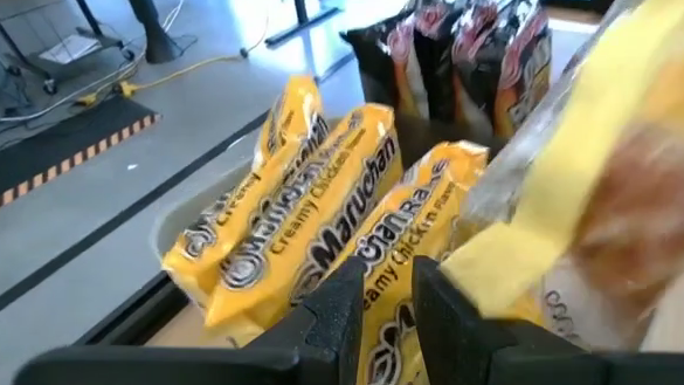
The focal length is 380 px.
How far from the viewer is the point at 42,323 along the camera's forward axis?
1.259 metres

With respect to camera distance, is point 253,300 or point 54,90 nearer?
point 253,300

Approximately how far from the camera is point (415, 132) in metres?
0.292

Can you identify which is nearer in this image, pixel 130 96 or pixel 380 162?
pixel 380 162

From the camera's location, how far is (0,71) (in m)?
2.399

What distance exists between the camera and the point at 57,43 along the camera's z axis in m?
2.690

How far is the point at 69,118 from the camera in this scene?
219.7cm

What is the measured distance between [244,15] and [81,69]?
1.282m

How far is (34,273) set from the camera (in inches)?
55.57

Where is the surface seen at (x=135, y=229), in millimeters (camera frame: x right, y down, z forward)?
(-830, 151, 1526)

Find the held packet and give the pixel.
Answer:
[593,165]

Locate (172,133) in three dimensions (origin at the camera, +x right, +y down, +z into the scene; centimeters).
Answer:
(-88.3, -30.4, 199.7)

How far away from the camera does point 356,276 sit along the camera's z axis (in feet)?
0.293

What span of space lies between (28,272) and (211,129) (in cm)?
98.6

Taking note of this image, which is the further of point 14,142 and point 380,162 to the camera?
point 14,142

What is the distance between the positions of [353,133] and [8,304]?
1.689 meters

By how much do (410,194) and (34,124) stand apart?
2.734 m

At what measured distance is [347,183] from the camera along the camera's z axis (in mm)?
155
